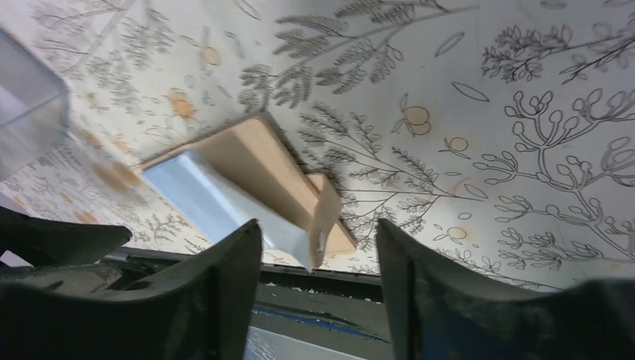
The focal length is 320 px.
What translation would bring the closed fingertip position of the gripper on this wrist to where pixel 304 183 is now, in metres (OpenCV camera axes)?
(-0.008, -0.018, 0.027)

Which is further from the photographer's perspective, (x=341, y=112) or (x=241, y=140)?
(x=241, y=140)

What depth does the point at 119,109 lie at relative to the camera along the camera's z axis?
220mm

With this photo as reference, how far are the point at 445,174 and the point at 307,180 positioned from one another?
0.072 m

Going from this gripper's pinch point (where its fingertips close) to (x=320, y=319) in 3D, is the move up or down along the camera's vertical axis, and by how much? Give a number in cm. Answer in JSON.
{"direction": "down", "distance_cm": 11.9}

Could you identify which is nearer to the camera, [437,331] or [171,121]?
[437,331]

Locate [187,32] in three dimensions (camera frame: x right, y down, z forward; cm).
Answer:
(-6.2, -7.0, 15.0)

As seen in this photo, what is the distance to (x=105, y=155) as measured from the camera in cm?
28.3

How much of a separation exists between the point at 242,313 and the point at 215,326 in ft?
0.094

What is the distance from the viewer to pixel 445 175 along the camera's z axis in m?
0.142

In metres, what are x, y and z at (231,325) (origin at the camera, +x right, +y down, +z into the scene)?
(-0.027, 0.043, 0.098)

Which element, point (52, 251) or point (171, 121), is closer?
point (171, 121)

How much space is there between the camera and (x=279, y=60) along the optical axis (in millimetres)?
138

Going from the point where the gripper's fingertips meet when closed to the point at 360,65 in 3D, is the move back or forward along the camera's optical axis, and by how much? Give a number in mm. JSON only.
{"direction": "back", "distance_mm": 25}

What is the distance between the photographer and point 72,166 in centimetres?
33.8

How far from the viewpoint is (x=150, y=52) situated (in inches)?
6.65

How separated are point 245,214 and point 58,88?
163 mm

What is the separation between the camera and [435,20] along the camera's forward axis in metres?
0.103

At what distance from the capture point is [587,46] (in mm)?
91

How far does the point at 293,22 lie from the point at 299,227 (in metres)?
0.115

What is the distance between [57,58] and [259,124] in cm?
15.9

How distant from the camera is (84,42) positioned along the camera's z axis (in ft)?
0.613

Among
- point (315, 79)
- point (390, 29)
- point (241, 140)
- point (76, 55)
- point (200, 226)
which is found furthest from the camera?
point (200, 226)

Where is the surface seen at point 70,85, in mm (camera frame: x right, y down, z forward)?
(-176, -69, 225)

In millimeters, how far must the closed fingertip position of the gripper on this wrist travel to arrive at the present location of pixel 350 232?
58

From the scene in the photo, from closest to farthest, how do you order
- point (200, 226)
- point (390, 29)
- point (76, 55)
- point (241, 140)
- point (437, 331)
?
point (437, 331)
point (390, 29)
point (241, 140)
point (76, 55)
point (200, 226)

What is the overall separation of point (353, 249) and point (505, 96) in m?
0.133
